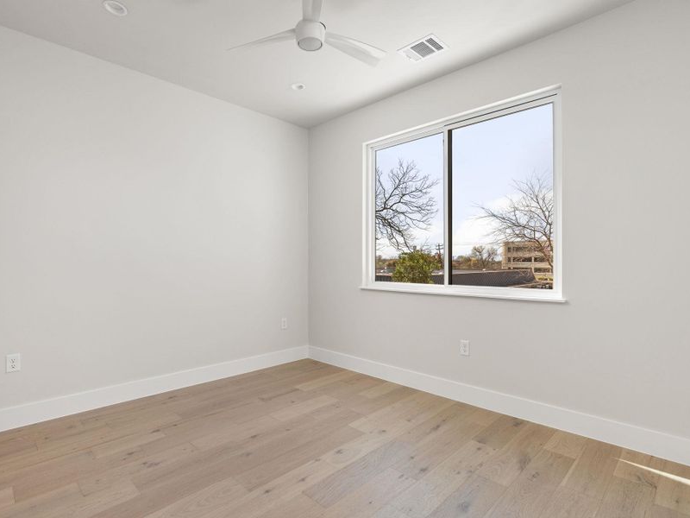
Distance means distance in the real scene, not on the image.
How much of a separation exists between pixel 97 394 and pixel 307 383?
1648mm

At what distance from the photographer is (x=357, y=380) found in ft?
11.7

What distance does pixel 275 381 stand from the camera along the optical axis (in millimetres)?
3489

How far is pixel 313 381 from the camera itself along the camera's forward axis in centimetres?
350

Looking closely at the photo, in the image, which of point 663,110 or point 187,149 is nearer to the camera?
point 663,110

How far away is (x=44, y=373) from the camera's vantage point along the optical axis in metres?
2.55

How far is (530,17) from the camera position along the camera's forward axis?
2418mm

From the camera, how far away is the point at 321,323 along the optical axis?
4.25m

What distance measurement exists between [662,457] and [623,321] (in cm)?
76

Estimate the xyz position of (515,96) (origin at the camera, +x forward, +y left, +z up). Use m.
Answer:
(2.78, -1.21, 1.16)

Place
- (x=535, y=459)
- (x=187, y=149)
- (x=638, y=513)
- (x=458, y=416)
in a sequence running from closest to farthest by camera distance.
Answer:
1. (x=638, y=513)
2. (x=535, y=459)
3. (x=458, y=416)
4. (x=187, y=149)

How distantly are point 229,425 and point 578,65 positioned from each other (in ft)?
10.7

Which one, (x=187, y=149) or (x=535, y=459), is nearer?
(x=535, y=459)

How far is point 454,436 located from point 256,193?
280 cm

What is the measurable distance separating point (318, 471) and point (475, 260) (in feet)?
6.49

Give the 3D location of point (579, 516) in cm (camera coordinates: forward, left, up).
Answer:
(171, -101, -112)

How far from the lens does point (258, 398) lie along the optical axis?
3.05 m

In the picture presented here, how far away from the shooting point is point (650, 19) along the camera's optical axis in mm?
2261

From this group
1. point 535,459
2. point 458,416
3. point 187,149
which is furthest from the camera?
point 187,149

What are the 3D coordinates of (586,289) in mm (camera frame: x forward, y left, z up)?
(2493, -1523, -194)

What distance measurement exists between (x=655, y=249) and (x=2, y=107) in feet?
13.5

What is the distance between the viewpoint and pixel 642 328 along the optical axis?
2295 millimetres

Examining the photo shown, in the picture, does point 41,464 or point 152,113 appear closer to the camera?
point 41,464
